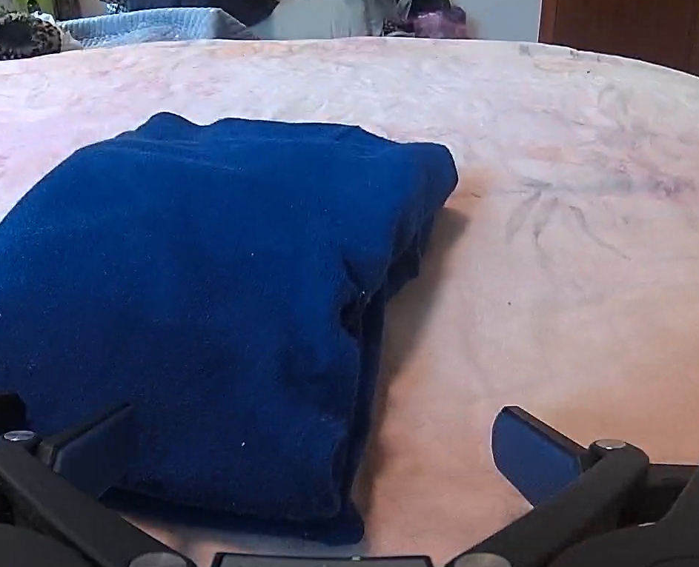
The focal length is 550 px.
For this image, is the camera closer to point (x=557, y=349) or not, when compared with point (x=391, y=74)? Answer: yes
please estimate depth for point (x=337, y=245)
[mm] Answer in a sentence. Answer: Point (x=337, y=245) sits about 209 millimetres away.
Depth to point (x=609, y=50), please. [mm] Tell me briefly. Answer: Roughly 2108 millimetres.
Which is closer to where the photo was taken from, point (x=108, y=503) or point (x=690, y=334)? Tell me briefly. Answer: Looks like point (x=108, y=503).
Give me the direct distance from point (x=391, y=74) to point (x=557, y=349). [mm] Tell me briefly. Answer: Estimated: 413 millimetres.
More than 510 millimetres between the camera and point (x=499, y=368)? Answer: no
